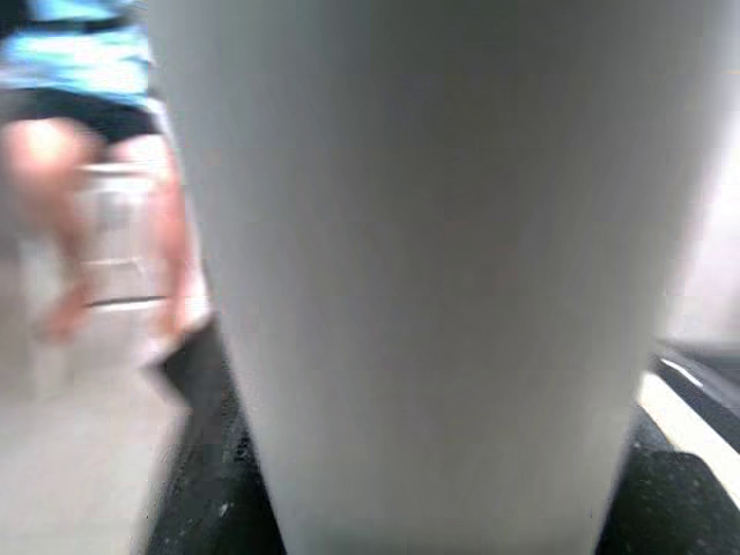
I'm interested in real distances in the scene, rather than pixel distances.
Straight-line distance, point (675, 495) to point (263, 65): 7cm.
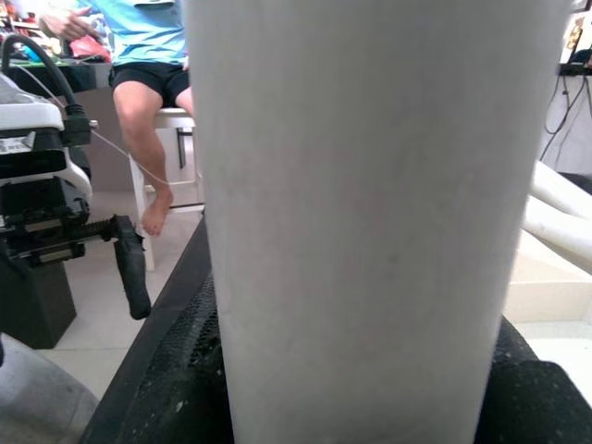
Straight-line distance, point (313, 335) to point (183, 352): 2cm.
